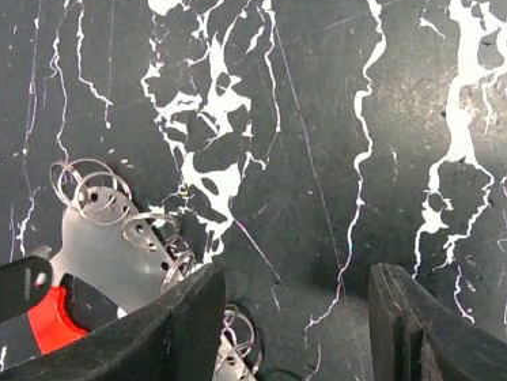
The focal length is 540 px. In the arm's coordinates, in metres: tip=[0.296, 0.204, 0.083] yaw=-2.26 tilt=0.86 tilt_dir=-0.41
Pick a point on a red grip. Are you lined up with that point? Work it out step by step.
Red grip: at (53, 324)
Where the gripper would land, going straight down: (351, 244)
Offset right in the picture ~ -0.141 m
Offset up in the picture ~ -0.041 m
Picture right, in the arm's axes = (cos(yaw), sin(yaw)) = (cos(-2.26), sin(-2.26)) = (-0.636, -0.772)
Picture up, in the arm's axes = (-sin(yaw), cos(yaw)) = (0.772, -0.636)
Move = offset right * picture right + offset up * picture up = -0.141 * (-0.636, -0.772) + (-0.041) * (0.772, -0.636) = (0.058, 0.135) m
New position = tip + move = (0.296, 0.204) + (0.058, 0.135) = (0.354, 0.339) m
Length of the move = sqrt(0.058**2 + 0.135**2) = 0.147 m
Lined up (within 0.02 m)? 0.147 >= 0.02, so no
